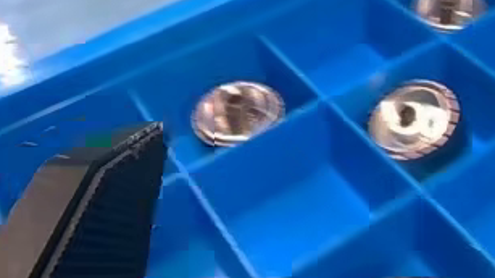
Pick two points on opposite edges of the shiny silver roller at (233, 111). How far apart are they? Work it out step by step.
True span ~ 3.4 cm
Edge pixels: (195, 133), (273, 90)
Span in pixels = sqrt((273 - 195)**2 + (133 - 90)**2) = 89 px
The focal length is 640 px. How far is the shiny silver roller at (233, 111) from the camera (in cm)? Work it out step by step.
Depth = focal length * true span / span in pixels = 640 * 3.4 / 89 = 24.4 cm
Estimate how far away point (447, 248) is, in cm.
19.8
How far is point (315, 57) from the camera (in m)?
0.28
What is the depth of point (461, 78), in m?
0.25
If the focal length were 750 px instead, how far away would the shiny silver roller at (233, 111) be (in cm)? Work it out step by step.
Depth = focal length * true span / span in pixels = 750 * 3.4 / 89 = 28.7 cm
